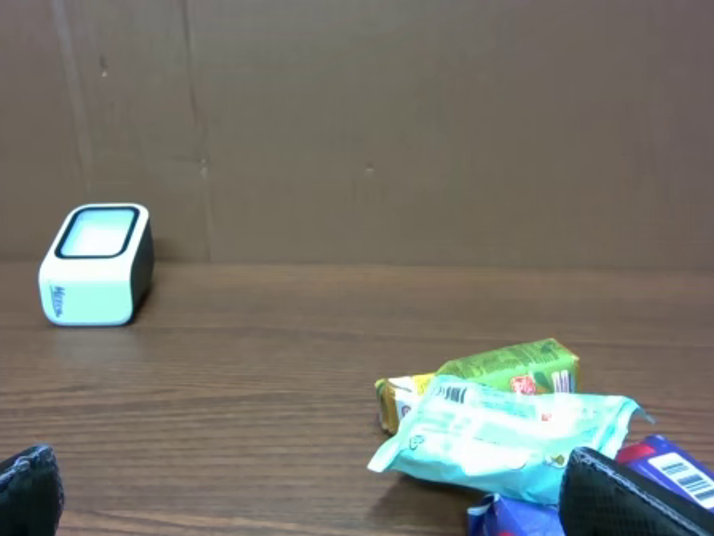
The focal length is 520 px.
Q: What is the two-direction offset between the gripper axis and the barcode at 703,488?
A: 192 mm right and 123 mm down.
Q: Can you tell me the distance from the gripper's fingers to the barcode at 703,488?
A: 256 mm.
